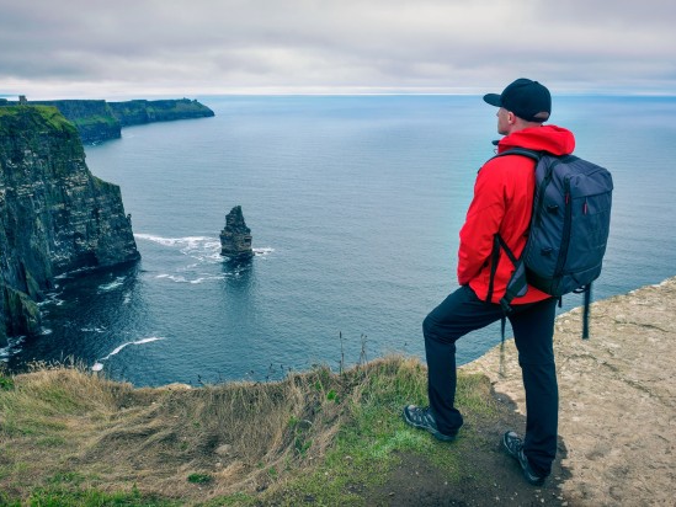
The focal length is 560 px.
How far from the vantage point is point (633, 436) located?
7053mm

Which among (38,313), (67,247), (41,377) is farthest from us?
(67,247)

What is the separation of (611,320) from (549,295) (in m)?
6.60

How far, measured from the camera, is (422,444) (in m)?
6.65

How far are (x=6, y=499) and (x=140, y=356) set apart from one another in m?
43.6

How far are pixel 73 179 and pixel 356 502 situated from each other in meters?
79.3

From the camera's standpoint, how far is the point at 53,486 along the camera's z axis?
6077 millimetres

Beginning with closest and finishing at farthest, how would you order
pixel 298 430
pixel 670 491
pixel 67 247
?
pixel 670 491
pixel 298 430
pixel 67 247

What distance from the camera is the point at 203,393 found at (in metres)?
8.87

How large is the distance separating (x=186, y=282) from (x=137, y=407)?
5921cm

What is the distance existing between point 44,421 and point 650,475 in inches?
304

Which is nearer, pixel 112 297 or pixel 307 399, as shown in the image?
pixel 307 399

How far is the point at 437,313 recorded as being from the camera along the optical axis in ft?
19.7

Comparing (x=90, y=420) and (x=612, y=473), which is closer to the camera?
(x=612, y=473)

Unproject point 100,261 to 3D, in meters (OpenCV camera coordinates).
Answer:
(-32.28, 1.10, 75.96)

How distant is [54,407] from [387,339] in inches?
1592

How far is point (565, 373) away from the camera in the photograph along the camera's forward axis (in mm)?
8788

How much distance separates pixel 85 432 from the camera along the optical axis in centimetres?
752

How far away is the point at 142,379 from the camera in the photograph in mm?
42507

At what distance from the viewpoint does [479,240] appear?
17.4 ft

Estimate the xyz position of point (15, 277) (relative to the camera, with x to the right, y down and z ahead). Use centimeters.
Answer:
(-3605, 269, 6251)

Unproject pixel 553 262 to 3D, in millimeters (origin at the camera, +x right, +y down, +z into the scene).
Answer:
(1986, 86, 5127)
